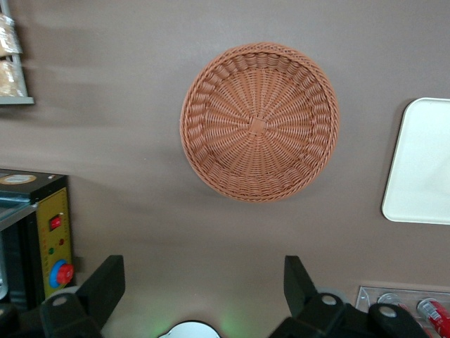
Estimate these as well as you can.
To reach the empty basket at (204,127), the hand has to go left.
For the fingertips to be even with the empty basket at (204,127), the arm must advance 40.7 centimeters.
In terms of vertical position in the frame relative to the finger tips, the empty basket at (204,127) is further up.
